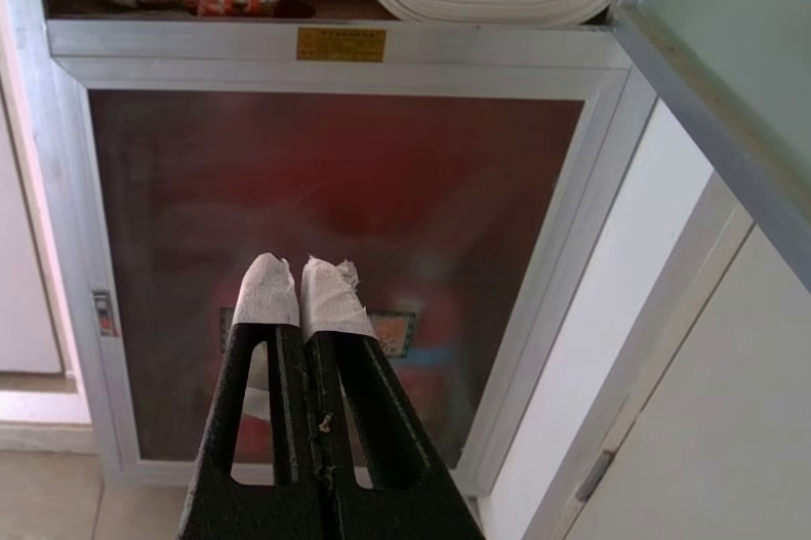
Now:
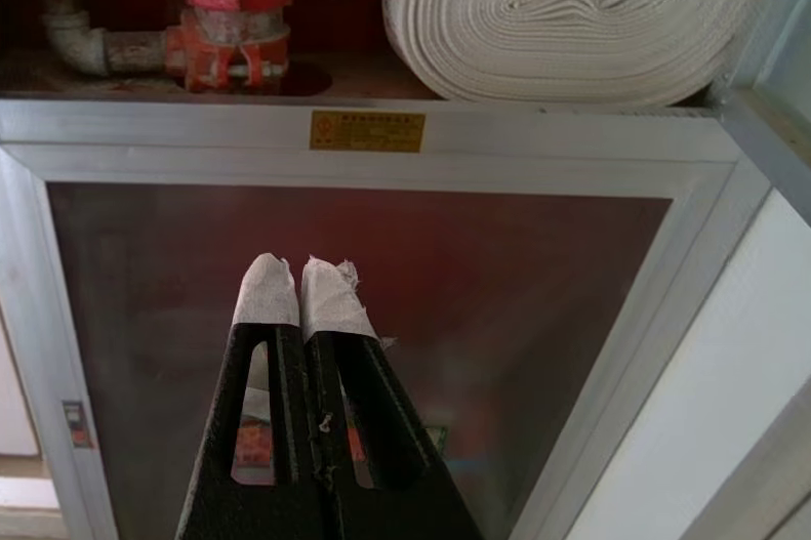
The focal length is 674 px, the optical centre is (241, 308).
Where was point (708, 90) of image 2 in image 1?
[607, 11]
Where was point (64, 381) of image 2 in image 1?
[95, 270]
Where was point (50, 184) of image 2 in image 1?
[91, 92]
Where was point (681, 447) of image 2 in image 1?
[602, 315]
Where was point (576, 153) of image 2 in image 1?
[506, 61]
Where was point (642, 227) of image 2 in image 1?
[563, 126]
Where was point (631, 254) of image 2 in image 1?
[556, 150]
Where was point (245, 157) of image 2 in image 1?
[246, 67]
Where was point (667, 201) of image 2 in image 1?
[581, 102]
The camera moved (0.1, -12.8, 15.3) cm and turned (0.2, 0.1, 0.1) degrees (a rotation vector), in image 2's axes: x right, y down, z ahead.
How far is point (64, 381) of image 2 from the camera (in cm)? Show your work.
In image 1: (95, 270)
Lens distortion: small
Without the rotation = (95, 270) rotated by (-0.2, -0.1, -0.1) degrees = (94, 273)
Parallax in y = 273 - 381 = -108 px
Pixels from centre = 273 - 308 = -35 px
Depth = (focal length * move down - pixels from centre * move ahead) / parallax = (674 * (-12.8) - (-35) * 15.3) / (-108) = (-8627.2 - (-535.5)) / (-108) = -8091.7 / (-108) = 74.9 cm
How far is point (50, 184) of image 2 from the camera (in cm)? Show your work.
In image 1: (91, 92)
Lens distortion: small
Without the rotation = (91, 92) rotated by (-0.2, -0.1, -0.1) degrees = (90, 95)
Parallax in y = 95 - 184 = -89 px
Pixels from centre = 95 - 308 = -213 px
Depth = (focal length * move down - pixels from centre * move ahead) / parallax = (674 * (-12.8) - (-213) * 15.3) / (-89) = (-8627.2 - (-3258.9)) / (-89) = -5368.3 / (-89) = 60.3 cm
